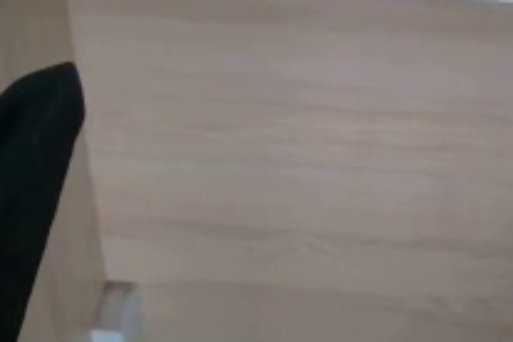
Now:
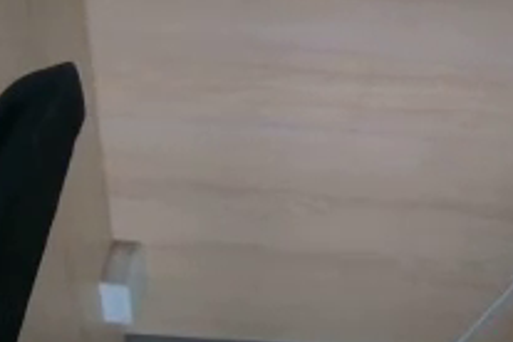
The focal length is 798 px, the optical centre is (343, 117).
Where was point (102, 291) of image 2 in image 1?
[94, 336]
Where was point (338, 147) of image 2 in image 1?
[345, 187]
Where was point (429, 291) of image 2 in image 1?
[443, 332]
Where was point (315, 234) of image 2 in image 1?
[322, 275]
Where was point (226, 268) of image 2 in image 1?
[228, 310]
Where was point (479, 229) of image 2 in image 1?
[496, 269]
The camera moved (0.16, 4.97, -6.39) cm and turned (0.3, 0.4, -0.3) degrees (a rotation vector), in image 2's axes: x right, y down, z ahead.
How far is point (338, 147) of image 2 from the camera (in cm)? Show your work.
In image 1: (345, 187)
Lens distortion: small
Without the rotation = (345, 187) rotated by (-0.3, -0.4, 0.3) degrees = (339, 191)
Parallax in y = 191 - 147 = 44 px
Pixels from centre = 191 - 117 = 74 px
Depth = (focal length * move down - pixels from centre * move ahead) / parallax = (798 * 4.97 - 74 * (-6.39)) / 44 = (3966.06 - (-472.86)) / 44 = 4438.92 / 44 = 100.9 cm
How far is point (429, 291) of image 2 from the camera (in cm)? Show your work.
In image 1: (443, 332)
Lens distortion: small
Without the rotation = (443, 332) rotated by (-0.3, -0.4, 0.3) degrees = (436, 337)
Parallax in y = 337 - 291 = 46 px
Pixels from centre = 337 - 117 = 220 px
Depth = (focal length * move down - pixels from centre * move ahead) / parallax = (798 * 4.97 - 220 * (-6.39)) / 46 = (3966.06 - (-1405.8)) / 46 = 5371.86 / 46 = 116.8 cm
